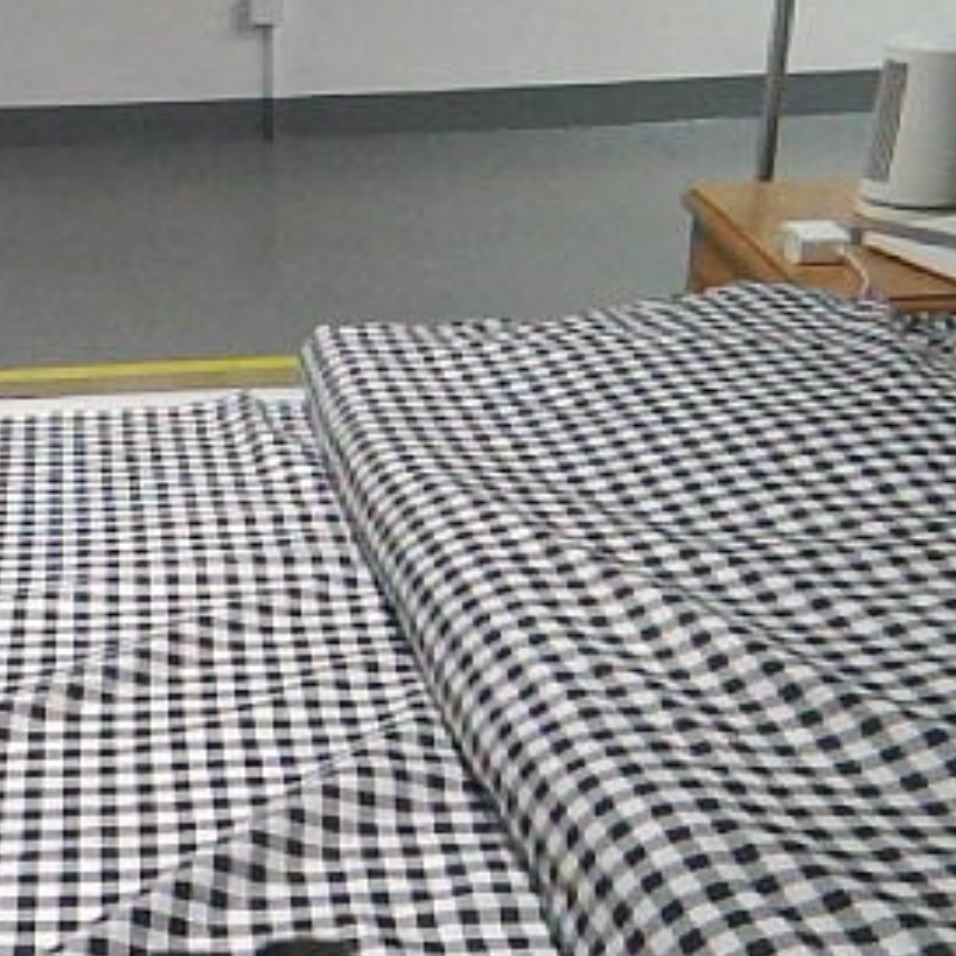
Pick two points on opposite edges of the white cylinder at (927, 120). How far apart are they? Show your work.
Actual span: about 17.9 cm
Edge pixels: (918, 209), (937, 38)
Span in pixels = sqrt((937 - 918)^2 + (209 - 38)^2) = 172 px
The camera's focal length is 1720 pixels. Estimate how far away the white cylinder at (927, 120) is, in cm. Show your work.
Distance = focal length * actual span / span in pixels = 1720 * 17.9 / 172 = 179.0 cm
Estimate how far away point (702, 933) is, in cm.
71.5
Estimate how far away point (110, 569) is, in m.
1.22
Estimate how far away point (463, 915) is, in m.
0.85
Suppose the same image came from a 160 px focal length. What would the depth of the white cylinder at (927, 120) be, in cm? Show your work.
Distance = focal length * actual span / span in pixels = 160 * 17.9 / 172 = 16.7 cm
